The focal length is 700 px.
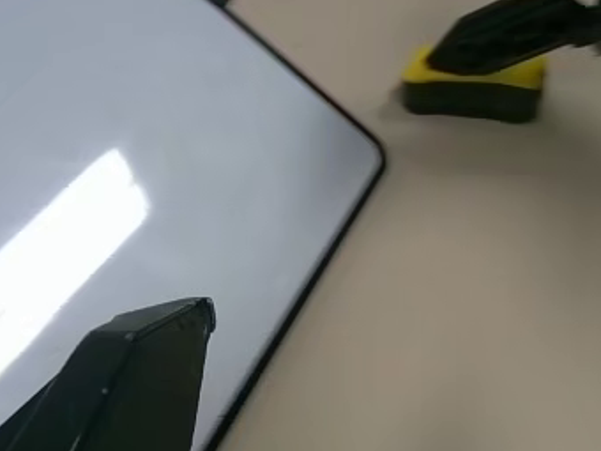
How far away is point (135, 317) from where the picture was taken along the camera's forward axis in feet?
0.296

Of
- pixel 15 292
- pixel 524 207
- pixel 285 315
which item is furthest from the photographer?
pixel 524 207

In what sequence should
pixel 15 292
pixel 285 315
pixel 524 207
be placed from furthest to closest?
pixel 524 207 > pixel 285 315 > pixel 15 292

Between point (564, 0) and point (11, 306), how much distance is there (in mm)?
234

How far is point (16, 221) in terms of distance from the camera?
0.220 metres

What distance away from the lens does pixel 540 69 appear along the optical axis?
1.062 ft

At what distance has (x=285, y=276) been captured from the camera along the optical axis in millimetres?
251

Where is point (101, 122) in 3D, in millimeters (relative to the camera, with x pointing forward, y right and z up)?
(251, -67, 35)

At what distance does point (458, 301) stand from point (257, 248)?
75mm

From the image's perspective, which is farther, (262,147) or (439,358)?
(262,147)

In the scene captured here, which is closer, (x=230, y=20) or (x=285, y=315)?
(x=285, y=315)

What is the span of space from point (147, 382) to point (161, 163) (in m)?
0.182

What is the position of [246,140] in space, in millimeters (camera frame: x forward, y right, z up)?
(274, -20, 32)

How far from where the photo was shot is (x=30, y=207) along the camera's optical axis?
22.5cm

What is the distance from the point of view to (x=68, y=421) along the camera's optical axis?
0.066 m

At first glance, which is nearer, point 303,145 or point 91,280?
point 91,280

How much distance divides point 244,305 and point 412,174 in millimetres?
108

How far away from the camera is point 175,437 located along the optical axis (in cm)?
8.8

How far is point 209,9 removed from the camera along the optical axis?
0.994 feet

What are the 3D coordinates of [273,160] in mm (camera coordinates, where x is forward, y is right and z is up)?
(275, -10, 25)

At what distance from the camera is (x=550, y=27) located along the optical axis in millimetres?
287

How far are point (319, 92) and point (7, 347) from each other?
16.5cm
